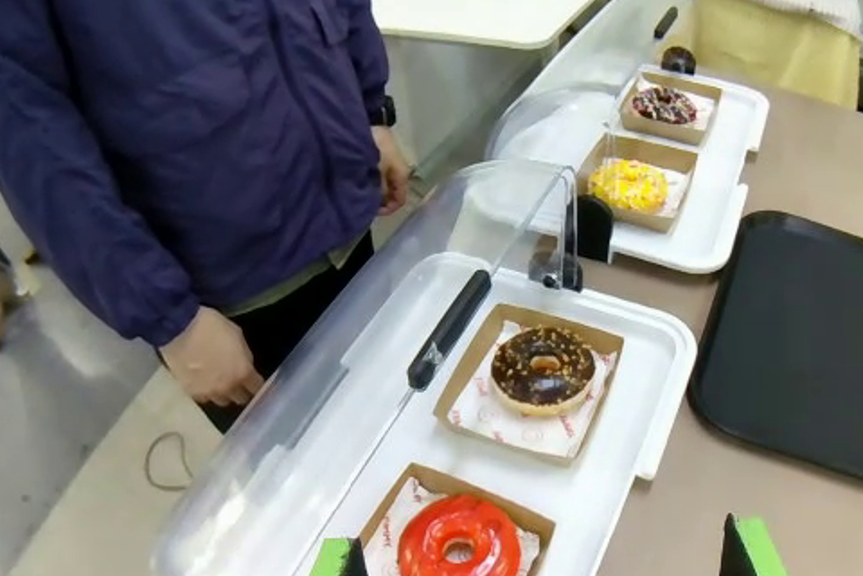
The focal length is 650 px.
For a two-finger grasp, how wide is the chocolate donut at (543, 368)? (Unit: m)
Around 0.091 meters, I'd say.

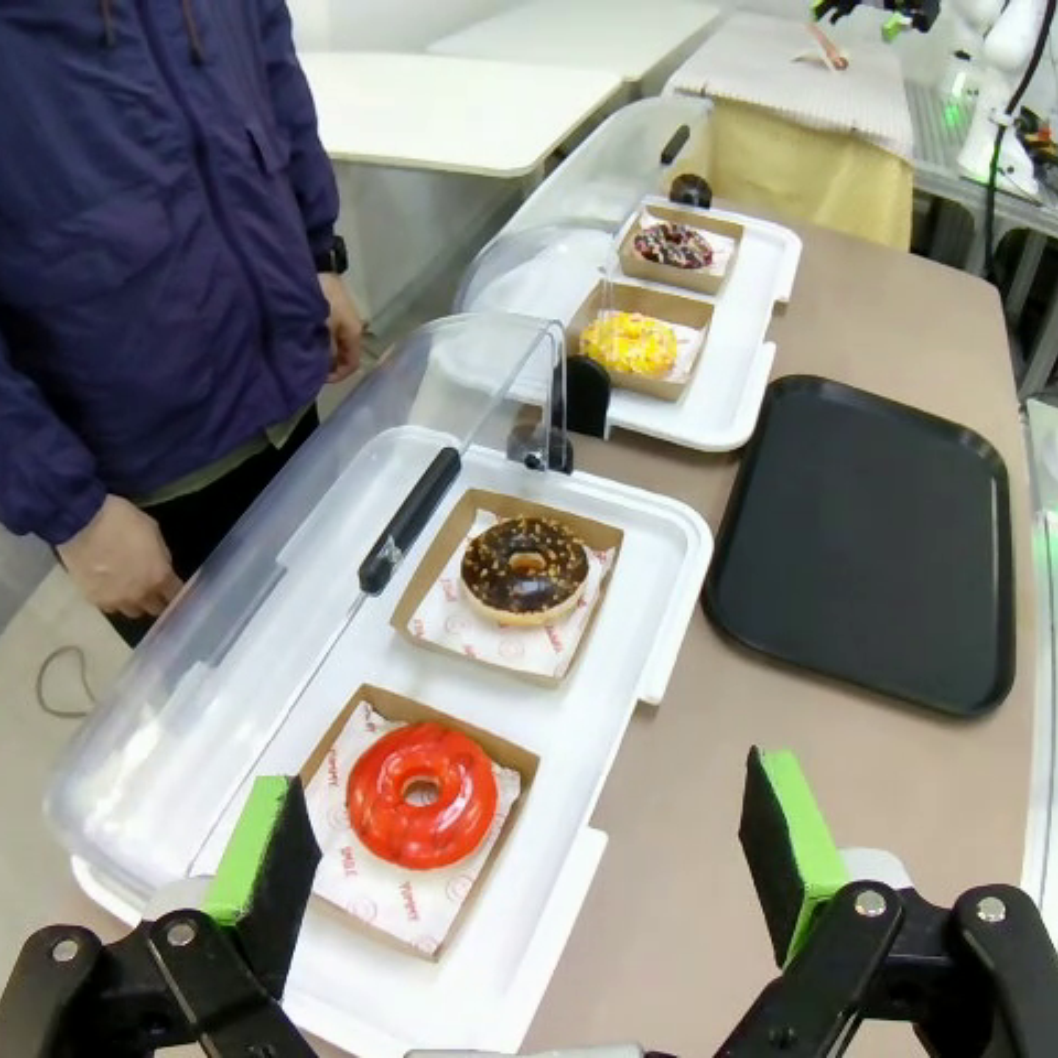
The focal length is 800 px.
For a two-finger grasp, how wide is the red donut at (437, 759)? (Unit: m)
Around 0.088 meters, I'd say.

